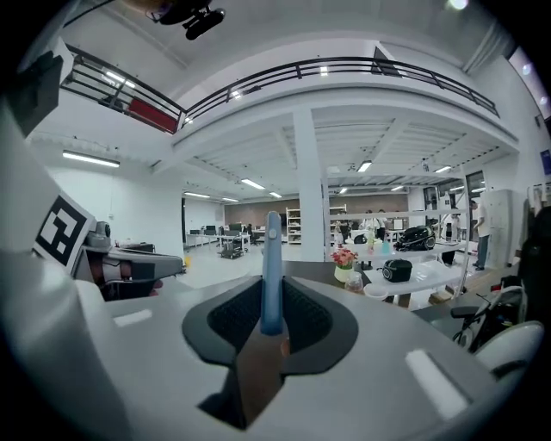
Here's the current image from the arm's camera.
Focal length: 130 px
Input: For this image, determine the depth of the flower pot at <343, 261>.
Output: approx. 0.62 metres
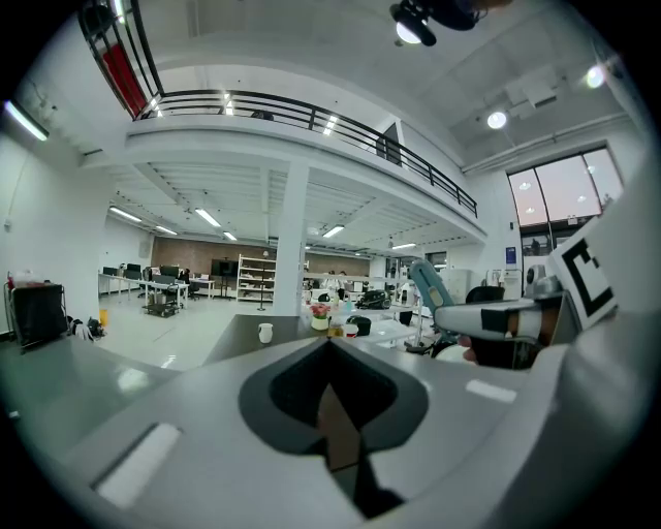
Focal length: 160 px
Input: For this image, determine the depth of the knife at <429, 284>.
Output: approx. 0.17 metres
